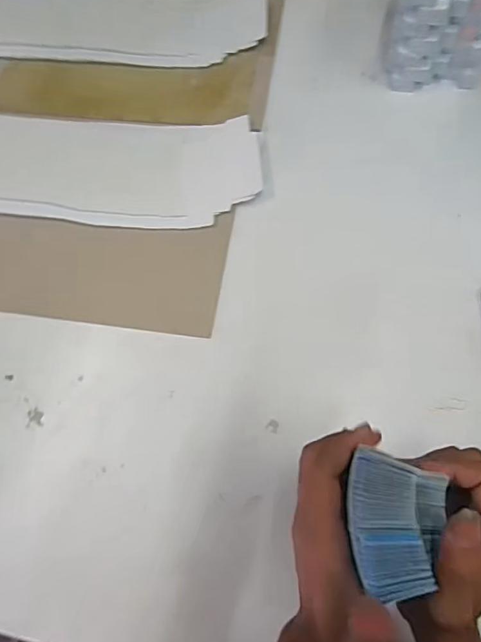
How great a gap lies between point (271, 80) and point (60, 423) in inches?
21.30

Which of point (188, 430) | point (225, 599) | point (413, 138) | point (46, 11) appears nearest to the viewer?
point (225, 599)

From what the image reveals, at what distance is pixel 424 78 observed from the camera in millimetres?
621

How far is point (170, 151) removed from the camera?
625mm

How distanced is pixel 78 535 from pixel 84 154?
1.536 ft

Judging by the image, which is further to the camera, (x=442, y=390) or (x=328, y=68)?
(x=328, y=68)

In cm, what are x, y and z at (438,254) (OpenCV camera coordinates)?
(23.9, -8.1, 55.2)

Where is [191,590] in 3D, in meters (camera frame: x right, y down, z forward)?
(-0.046, 0.258, 0.485)

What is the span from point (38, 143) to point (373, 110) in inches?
18.39

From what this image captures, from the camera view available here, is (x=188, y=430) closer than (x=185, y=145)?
Yes

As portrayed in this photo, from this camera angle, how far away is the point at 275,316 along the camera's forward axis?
0.556m

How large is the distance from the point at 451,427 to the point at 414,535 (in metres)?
0.258

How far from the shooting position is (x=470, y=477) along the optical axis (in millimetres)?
310

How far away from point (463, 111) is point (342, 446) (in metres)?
0.541

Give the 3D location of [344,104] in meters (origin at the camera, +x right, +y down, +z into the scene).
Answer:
(0.148, -0.309, 0.636)

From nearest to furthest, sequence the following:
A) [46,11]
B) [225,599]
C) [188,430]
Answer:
1. [225,599]
2. [188,430]
3. [46,11]

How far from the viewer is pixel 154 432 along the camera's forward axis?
533mm

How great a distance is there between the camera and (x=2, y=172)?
0.642 metres

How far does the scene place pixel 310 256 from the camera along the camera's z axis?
575 mm

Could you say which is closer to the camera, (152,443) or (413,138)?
(152,443)

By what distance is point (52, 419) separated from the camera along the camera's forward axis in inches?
21.58

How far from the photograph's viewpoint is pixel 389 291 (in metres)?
0.549

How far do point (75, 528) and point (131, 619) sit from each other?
0.331ft
